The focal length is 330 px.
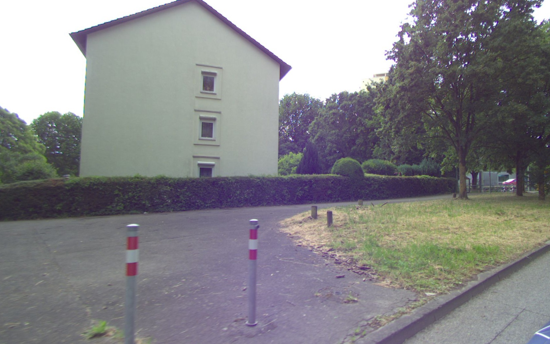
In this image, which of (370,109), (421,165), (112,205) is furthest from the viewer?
(370,109)

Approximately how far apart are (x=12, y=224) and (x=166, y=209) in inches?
210

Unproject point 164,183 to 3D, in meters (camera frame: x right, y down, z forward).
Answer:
(-4.94, 0.50, 14.81)

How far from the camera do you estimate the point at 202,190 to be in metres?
15.6

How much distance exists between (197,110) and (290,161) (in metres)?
26.4

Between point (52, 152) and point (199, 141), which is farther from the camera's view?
point (52, 152)

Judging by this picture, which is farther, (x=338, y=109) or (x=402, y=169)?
(x=338, y=109)

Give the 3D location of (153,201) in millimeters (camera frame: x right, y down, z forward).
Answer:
(-5325, 1244, 14513)

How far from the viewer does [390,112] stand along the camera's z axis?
1847cm

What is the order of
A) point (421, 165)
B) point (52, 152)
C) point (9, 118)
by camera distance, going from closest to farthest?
point (421, 165)
point (9, 118)
point (52, 152)

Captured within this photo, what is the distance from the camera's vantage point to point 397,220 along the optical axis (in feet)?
26.9

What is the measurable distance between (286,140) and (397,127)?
1890 inches

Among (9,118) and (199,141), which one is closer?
(199,141)

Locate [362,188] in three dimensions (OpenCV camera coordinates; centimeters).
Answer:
(557, 98, 2056)

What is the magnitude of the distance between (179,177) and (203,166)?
12.7 feet

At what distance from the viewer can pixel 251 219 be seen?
10452 mm

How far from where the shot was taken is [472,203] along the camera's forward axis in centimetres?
1378

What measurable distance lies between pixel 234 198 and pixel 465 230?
11.0 meters

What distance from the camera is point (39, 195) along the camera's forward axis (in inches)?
499

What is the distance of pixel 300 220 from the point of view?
9384 mm

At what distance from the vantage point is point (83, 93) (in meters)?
17.2

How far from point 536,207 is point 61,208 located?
1797cm

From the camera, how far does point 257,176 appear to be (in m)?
17.1
